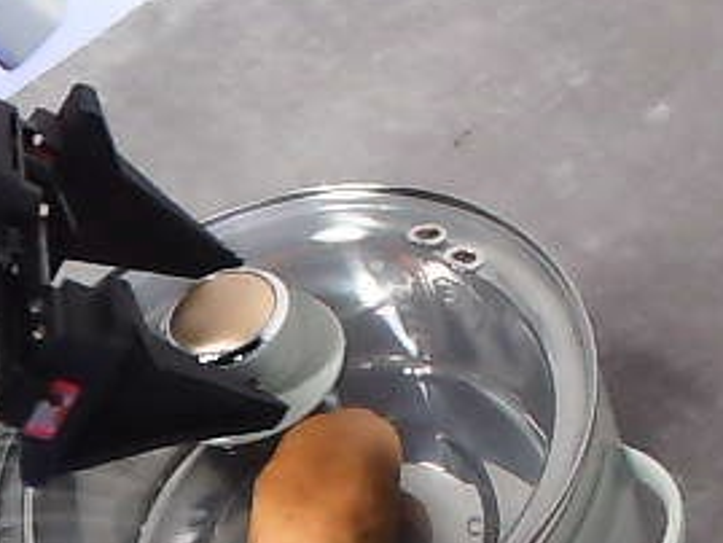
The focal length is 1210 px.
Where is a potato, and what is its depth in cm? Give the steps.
Position in the image: (323, 512)
Edges: (254, 509), (398, 525)
Size in pixels = sqrt((398 - 254)^2 + (525 - 509)^2) = 145 px
Real size: about 5.7 cm
Distance from the camera = focal length * real size / size in pixels = 1210 * 5.7 / 145 = 47.6 cm
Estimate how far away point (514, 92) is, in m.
0.757
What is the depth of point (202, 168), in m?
0.777
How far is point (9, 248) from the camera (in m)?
0.366
